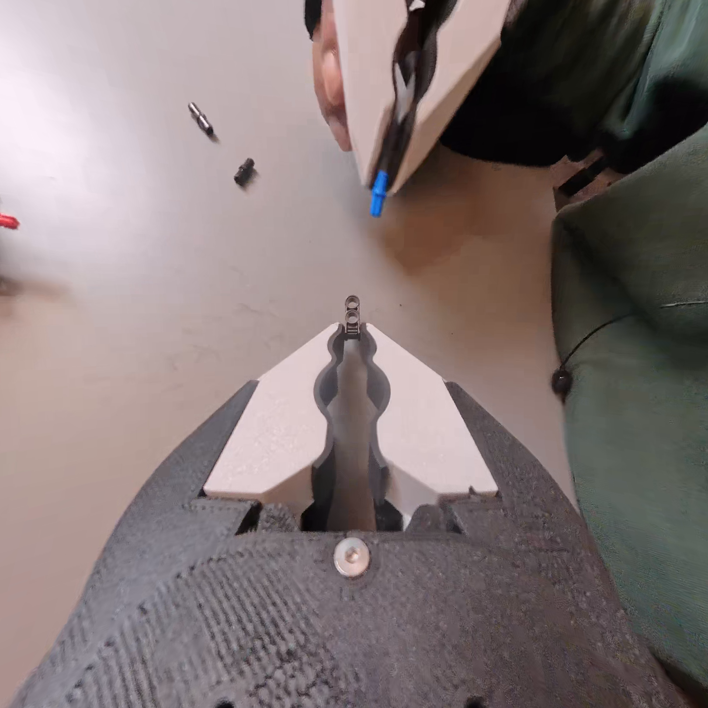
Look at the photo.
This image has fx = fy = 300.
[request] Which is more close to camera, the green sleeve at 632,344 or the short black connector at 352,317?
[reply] The short black connector is nearer.
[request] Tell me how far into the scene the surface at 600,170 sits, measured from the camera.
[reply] About 57.7 centimetres from the camera.
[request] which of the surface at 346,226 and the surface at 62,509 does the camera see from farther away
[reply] The surface at 346,226 is more distant.
